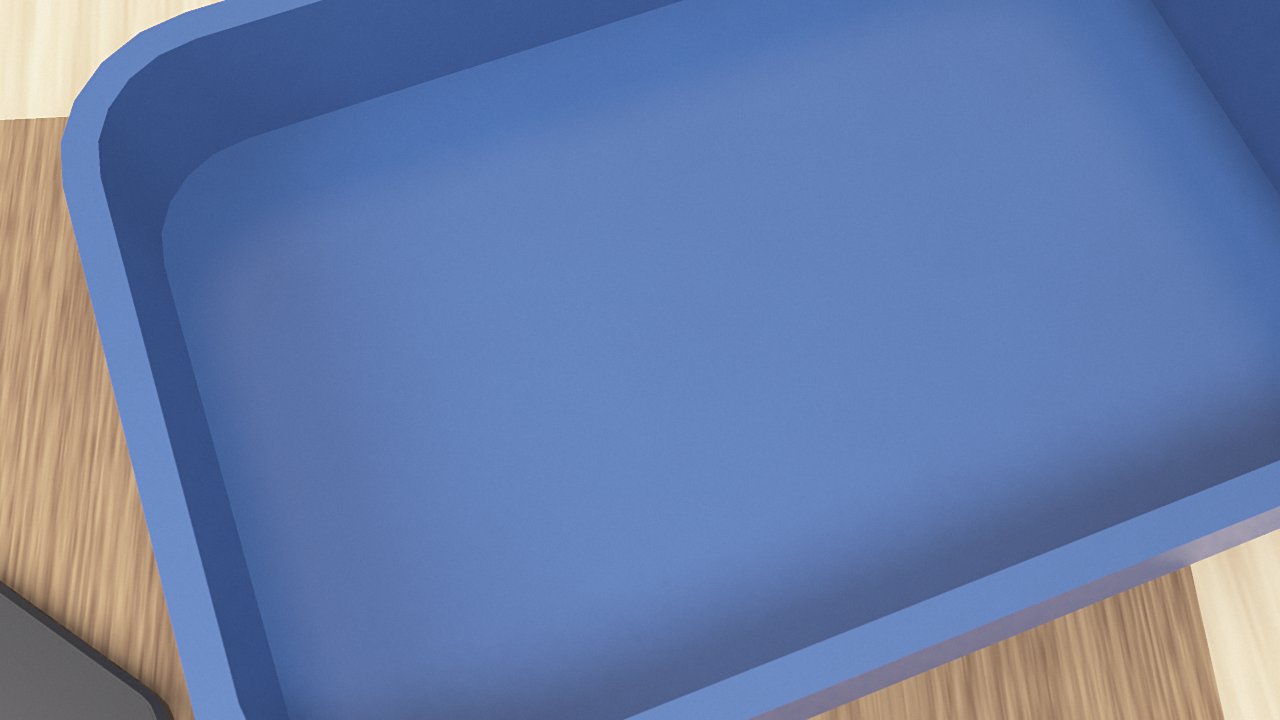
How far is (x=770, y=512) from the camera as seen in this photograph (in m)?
0.281

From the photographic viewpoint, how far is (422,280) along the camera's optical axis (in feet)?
0.993

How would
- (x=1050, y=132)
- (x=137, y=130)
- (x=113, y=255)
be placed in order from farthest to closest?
(x=1050, y=132), (x=137, y=130), (x=113, y=255)

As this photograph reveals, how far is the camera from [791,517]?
0.921ft

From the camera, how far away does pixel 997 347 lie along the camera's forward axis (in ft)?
0.971

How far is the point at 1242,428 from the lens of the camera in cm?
28.8

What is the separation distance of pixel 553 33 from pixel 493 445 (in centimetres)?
10.6

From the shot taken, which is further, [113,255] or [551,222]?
[551,222]

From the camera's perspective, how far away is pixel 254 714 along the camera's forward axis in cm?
23.6

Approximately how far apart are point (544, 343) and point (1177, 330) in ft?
0.463

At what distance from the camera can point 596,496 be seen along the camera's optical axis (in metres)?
0.283

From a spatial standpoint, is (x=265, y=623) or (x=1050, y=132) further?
(x=1050, y=132)

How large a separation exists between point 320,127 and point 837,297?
0.424 feet

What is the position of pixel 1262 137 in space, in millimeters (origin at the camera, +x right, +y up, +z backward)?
(145, 52, -310)

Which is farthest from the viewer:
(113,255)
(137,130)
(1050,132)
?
(1050,132)

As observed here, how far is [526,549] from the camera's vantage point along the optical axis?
10.95 inches

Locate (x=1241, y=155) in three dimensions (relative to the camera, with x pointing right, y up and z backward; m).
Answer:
(0.142, 0.048, -0.315)

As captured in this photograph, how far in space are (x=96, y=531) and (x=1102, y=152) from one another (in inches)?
9.56

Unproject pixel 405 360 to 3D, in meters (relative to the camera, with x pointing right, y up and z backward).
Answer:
(-0.052, 0.000, -0.295)

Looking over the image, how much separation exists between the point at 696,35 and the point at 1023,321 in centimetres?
10.6

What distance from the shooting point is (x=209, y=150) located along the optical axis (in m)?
0.314
